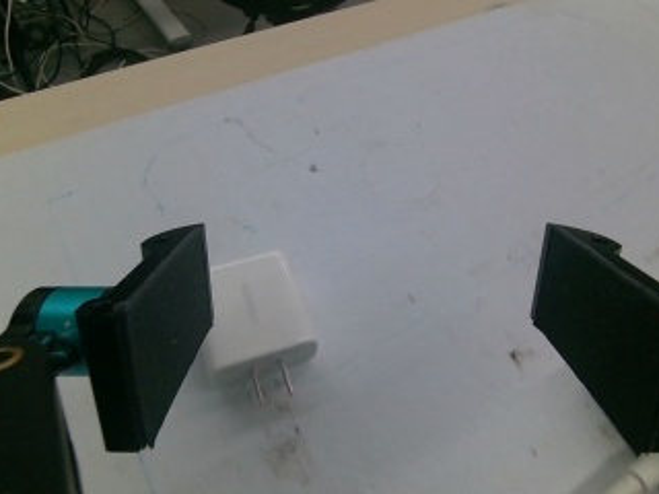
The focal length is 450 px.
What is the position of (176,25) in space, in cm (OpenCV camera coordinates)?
(-48.1, -69.4, 139.9)

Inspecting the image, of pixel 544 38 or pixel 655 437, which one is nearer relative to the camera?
pixel 655 437

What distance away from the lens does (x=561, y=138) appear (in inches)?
12.17

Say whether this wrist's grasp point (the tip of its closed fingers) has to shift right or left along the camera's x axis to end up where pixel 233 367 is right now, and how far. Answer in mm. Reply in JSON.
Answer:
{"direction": "left", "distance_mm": 49}

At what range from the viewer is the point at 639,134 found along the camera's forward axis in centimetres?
31.9

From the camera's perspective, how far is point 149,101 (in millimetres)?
303

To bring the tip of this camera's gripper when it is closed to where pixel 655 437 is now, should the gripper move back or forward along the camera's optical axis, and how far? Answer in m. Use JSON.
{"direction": "back", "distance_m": 0.043}

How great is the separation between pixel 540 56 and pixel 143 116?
31.0cm

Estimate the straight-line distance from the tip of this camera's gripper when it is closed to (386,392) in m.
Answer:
0.111

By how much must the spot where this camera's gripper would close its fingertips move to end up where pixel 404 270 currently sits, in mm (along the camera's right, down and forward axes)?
(30, 5, 129)

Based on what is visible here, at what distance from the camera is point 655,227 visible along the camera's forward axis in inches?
10.71

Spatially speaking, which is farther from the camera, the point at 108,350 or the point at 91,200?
the point at 91,200

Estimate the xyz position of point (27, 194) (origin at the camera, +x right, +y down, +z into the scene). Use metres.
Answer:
(-0.169, -0.029, 0.250)

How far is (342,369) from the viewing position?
21.0cm

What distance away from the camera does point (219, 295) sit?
19.7 cm

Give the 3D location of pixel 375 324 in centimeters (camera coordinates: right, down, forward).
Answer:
(2.3, 3.9, 22.3)

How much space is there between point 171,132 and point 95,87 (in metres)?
0.079

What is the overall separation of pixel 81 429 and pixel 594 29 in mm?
479

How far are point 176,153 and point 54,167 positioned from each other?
0.069m

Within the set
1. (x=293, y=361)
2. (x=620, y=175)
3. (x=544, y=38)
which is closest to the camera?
(x=293, y=361)

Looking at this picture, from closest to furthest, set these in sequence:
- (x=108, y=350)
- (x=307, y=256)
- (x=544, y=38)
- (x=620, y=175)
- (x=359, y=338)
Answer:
(x=108, y=350) → (x=359, y=338) → (x=307, y=256) → (x=620, y=175) → (x=544, y=38)

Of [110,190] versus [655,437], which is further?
[110,190]

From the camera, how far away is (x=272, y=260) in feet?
0.683

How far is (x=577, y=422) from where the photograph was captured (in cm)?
20.4

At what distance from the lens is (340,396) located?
20.3 cm

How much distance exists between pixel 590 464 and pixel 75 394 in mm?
229

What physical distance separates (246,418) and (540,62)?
345 millimetres
